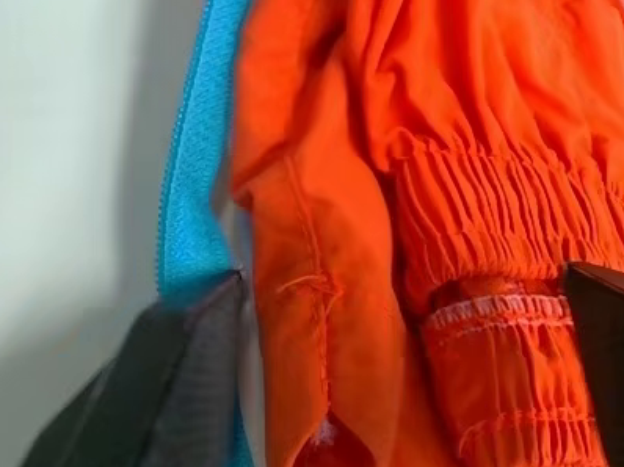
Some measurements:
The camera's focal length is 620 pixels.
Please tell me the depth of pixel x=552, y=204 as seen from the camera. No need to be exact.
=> I'd say 4 inches.
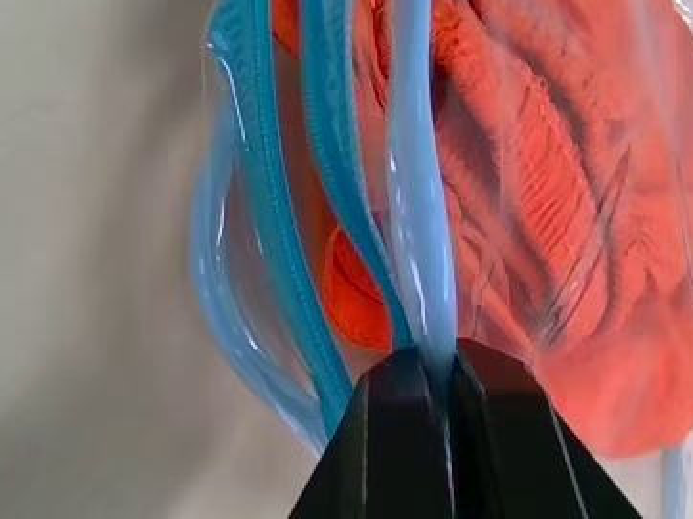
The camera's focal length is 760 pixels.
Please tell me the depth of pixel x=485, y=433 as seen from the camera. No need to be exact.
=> I'd say 3 inches.
